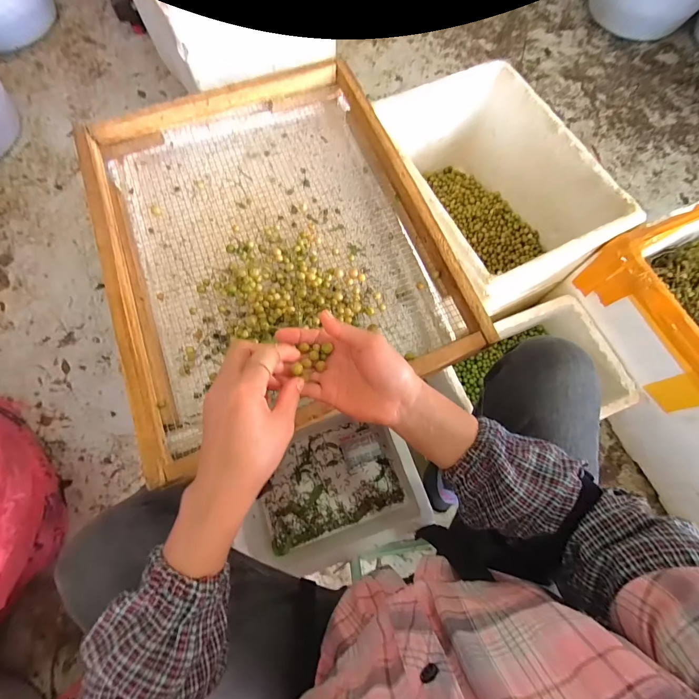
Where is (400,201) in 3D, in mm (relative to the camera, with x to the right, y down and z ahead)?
(84, -242, 574)

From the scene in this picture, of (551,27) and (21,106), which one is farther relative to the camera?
(551,27)

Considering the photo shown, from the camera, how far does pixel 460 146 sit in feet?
3.278

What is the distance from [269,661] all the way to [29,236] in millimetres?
1210

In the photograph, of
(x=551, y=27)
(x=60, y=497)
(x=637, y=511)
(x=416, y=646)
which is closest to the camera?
(x=416, y=646)

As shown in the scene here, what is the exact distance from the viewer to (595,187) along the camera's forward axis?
68.7cm

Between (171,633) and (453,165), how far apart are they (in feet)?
3.861

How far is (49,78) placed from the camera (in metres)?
1.150

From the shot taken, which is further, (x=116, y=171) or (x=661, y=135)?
(x=661, y=135)

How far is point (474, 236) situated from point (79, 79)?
137.8 cm

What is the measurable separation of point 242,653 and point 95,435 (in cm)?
69.5

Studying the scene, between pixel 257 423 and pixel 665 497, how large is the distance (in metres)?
0.937

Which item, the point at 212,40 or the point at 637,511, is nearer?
the point at 637,511

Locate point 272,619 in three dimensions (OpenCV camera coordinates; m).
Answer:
(-0.085, 0.297, 0.387)

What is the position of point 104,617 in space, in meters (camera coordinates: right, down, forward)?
(-0.171, 0.187, 0.245)

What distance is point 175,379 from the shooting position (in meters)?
0.535

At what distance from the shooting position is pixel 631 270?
63.2 centimetres

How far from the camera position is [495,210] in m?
0.943

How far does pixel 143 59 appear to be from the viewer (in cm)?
118.4

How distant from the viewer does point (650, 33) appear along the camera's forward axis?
1.211 metres

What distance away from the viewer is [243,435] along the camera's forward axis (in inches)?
10.41

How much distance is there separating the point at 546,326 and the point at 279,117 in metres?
0.766

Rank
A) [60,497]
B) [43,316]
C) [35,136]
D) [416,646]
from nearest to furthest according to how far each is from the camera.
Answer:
[416,646] < [60,497] < [43,316] < [35,136]
